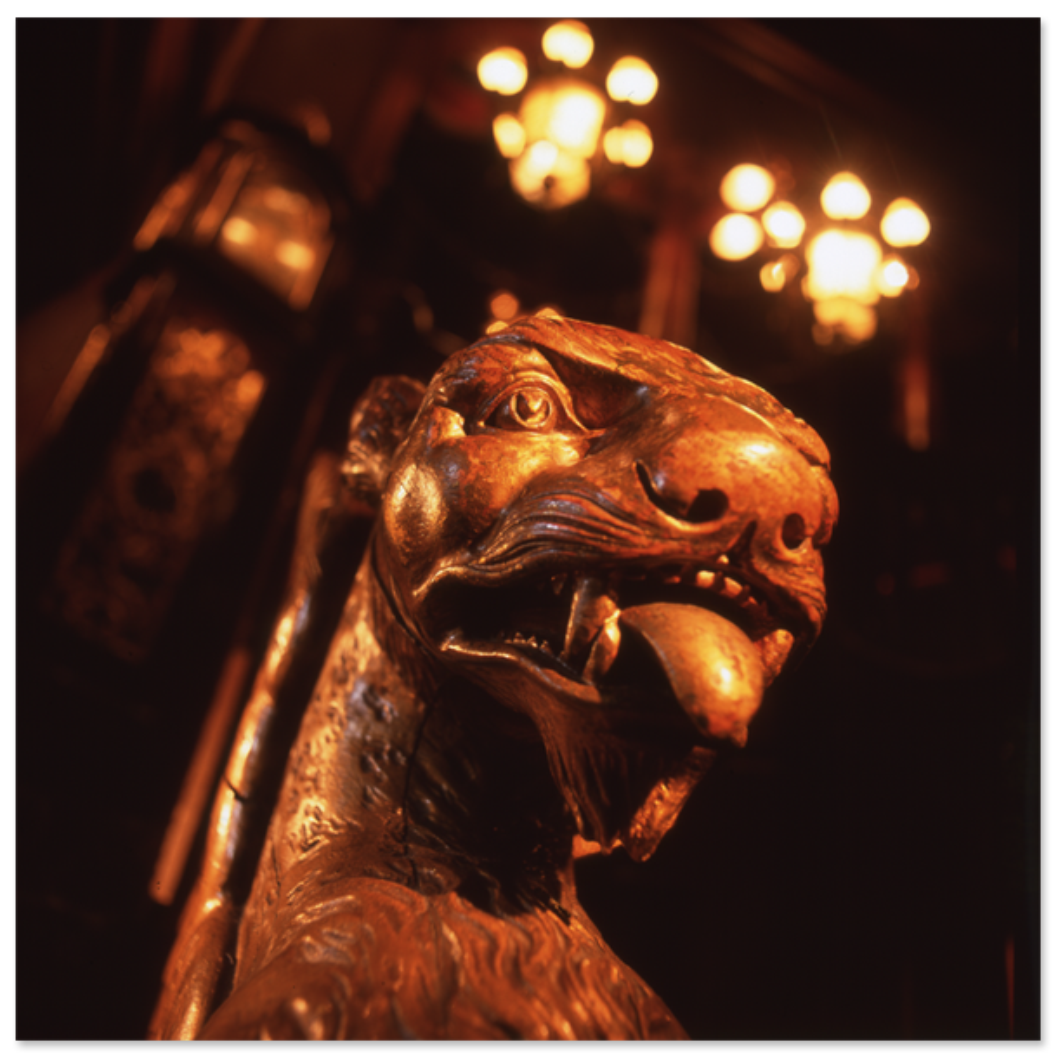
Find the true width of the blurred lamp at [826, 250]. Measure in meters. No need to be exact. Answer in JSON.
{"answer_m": 0.70}
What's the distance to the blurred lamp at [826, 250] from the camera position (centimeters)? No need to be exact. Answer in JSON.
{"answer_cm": 354}
